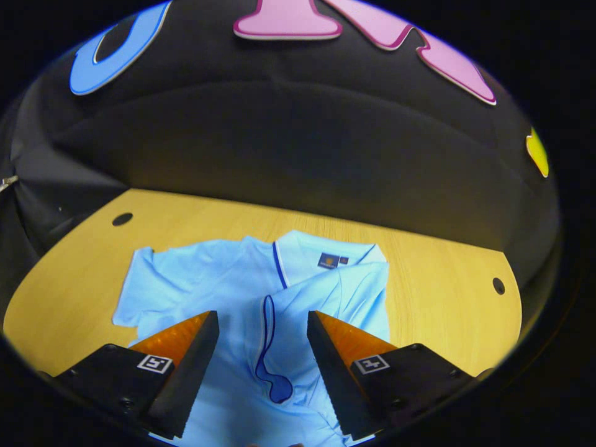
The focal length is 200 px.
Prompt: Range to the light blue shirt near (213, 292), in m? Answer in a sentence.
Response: The z-distance from the camera to the light blue shirt near (213, 292) is 0.202 metres.

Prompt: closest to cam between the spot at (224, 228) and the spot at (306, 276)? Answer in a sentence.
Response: Looking at the spot at (224, 228) and the spot at (306, 276), what sits nearer the lens is the spot at (306, 276).

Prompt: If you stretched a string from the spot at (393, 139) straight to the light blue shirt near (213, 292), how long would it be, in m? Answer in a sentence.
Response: distance from the spot at (393, 139) to the light blue shirt near (213, 292) is roughly 0.310 metres

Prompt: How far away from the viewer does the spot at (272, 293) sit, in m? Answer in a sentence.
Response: Looking through the camera, the spot at (272, 293) is about 0.209 metres away.

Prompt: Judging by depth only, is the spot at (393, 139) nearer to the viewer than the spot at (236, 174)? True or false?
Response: true

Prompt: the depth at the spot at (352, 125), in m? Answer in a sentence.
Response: The spot at (352, 125) appears at a camera distance of 0.216 metres.

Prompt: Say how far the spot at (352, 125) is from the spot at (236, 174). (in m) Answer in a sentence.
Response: As the crow flies, the spot at (352, 125) to the spot at (236, 174) is 0.205 metres.

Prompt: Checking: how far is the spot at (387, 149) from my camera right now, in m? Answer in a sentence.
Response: Judging by eye, the spot at (387, 149) is 0.231 metres from the camera.

